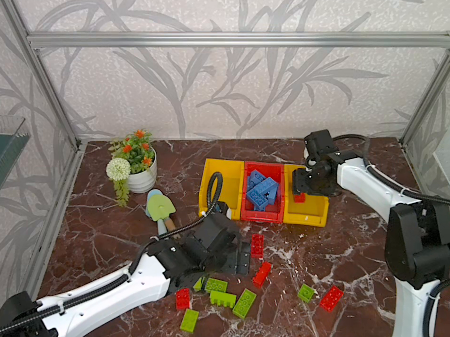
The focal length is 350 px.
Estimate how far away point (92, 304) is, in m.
0.46
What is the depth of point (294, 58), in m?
1.04
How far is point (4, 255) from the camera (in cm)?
90.0
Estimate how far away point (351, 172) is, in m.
0.69
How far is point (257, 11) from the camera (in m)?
0.93
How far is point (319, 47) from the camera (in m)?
1.02
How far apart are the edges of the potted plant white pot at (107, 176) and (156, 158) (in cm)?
14.9
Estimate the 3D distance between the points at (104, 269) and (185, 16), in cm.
71.0
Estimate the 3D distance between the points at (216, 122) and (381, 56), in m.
0.55
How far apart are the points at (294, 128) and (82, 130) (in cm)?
75.3
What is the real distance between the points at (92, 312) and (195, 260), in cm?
19.8
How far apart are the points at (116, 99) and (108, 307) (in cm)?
81.0
